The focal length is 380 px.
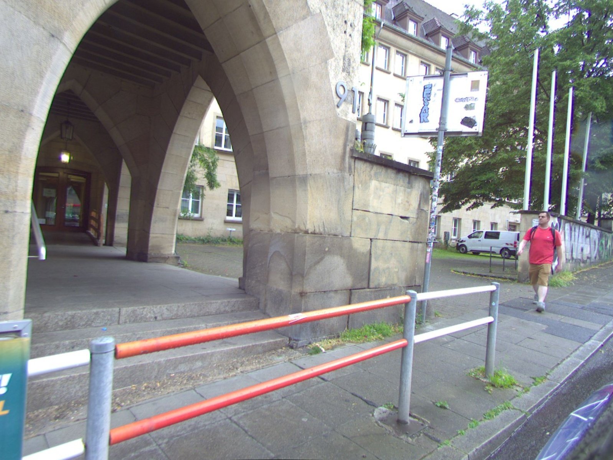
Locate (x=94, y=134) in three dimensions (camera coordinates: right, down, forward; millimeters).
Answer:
(-6417, -2763, 10997)

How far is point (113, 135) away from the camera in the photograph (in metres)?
7.77

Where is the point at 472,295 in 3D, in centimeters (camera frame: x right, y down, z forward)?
(336, 127, 805)

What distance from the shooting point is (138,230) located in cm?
768

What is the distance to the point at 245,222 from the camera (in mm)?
5217

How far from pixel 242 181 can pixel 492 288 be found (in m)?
6.76

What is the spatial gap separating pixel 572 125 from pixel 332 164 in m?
17.4

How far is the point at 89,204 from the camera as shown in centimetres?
1543

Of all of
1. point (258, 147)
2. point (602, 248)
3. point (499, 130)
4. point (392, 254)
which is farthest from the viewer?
point (499, 130)

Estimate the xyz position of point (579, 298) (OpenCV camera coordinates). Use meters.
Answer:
(5.74, 1.40, 8.51)

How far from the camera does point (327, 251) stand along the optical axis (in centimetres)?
436

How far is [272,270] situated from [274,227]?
0.48 metres

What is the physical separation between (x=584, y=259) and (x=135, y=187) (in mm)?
13991

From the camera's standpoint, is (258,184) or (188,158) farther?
(188,158)

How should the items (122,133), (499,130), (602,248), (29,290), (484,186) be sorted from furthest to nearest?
(484,186) → (499,130) → (602,248) → (122,133) → (29,290)

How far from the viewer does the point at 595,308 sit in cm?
758

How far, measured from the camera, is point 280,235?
4.33 metres

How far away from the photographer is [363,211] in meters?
4.77

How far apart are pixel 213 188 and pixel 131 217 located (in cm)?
188

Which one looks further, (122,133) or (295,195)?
(122,133)

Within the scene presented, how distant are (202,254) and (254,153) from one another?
9.17 meters

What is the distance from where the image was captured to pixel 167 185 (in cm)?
745

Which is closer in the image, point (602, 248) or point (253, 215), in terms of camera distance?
point (253, 215)
